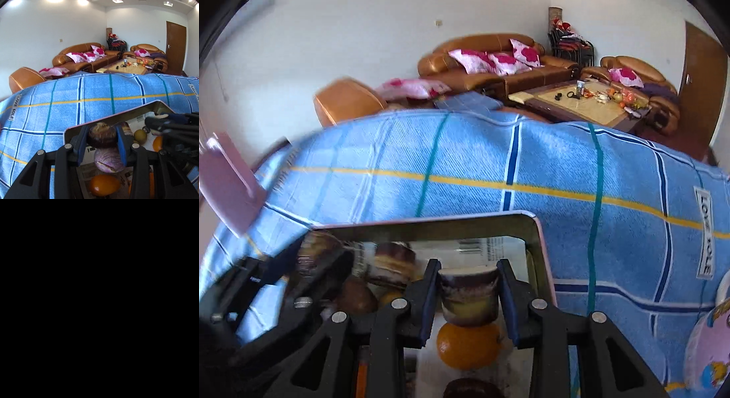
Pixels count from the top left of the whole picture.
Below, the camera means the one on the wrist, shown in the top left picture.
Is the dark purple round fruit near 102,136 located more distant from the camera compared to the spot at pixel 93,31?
no

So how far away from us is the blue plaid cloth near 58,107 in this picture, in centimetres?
21 cm

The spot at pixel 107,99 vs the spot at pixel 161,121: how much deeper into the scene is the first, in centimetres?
12 cm

